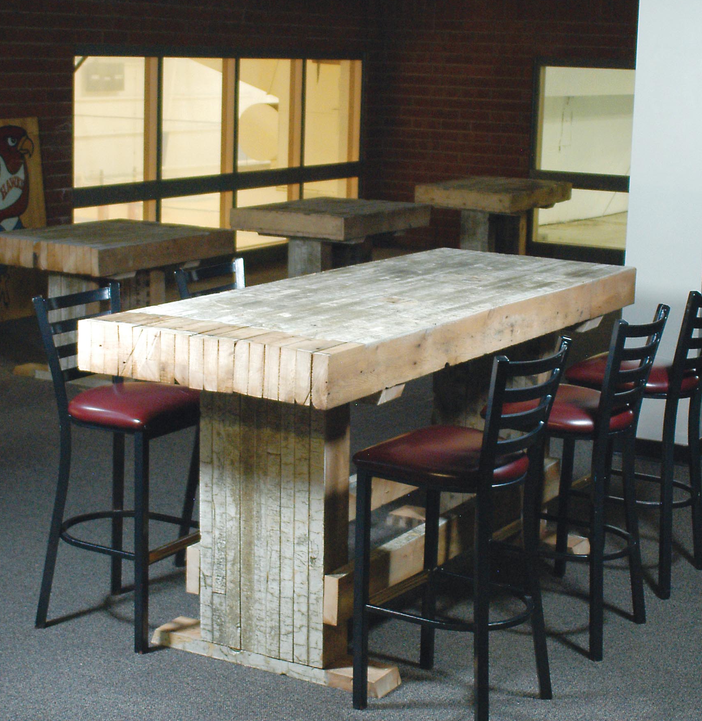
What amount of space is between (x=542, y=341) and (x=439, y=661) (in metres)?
1.27

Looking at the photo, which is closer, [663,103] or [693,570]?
[693,570]

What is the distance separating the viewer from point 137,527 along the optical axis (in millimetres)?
3293

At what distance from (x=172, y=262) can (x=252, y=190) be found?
3986 mm

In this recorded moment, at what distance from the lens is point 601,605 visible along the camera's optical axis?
3.37 metres

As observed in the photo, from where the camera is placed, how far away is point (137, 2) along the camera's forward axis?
8549mm

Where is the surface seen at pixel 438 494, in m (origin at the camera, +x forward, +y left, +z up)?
(3.34, -0.24, -0.37)

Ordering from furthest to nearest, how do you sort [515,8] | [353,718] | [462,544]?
[515,8], [462,544], [353,718]

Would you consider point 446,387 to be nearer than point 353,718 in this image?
No

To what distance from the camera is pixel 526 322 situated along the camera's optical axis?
3508 mm

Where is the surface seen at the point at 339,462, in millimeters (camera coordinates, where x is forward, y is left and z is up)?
(3086, 29, -261)

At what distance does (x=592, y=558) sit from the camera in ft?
11.2

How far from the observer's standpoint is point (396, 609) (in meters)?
3.73

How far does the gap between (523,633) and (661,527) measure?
621mm

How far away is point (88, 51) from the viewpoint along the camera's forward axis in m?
8.25

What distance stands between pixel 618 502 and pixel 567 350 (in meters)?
0.99

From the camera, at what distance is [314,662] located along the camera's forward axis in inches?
126

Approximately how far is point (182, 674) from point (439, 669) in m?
0.70

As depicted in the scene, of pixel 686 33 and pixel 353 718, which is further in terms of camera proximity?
pixel 686 33

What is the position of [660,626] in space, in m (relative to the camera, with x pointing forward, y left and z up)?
(3.60, -0.93, -0.80)

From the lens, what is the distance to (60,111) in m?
8.06

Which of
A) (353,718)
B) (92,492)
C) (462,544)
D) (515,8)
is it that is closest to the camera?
(353,718)

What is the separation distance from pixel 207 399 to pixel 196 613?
779 mm
